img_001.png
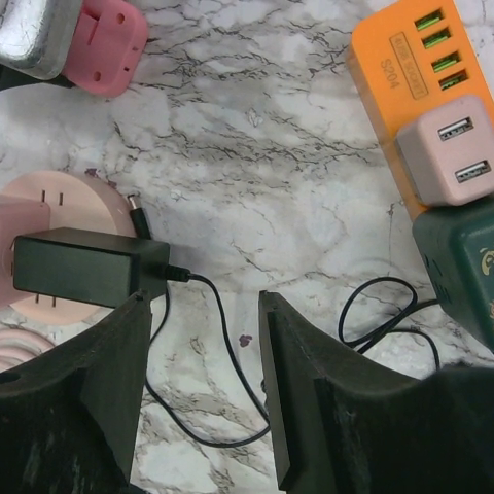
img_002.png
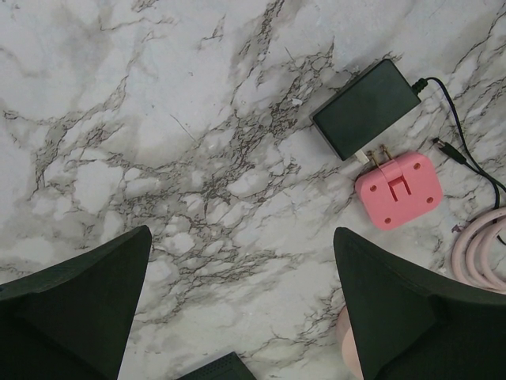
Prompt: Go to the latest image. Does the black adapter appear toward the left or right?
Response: Right

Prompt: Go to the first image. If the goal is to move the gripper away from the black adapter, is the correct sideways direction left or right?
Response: Right

